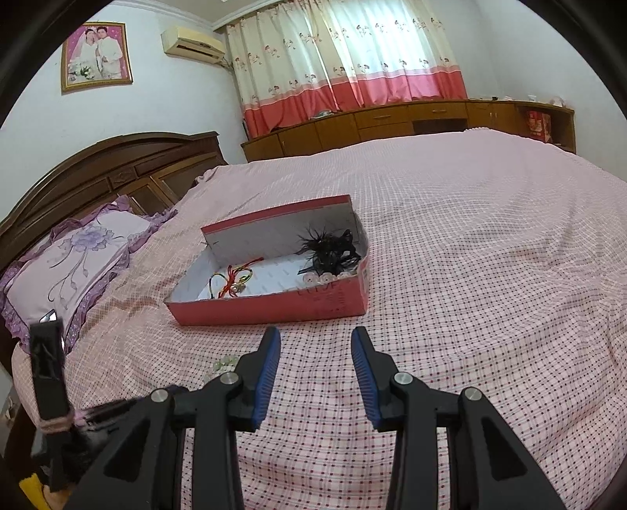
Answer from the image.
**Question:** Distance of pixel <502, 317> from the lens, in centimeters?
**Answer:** 17.5 centimetres

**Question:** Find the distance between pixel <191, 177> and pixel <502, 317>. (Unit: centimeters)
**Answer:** 158.0 centimetres

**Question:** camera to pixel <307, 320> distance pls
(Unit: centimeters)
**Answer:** 26.7 centimetres

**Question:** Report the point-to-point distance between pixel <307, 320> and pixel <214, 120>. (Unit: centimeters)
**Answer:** 221.2 centimetres

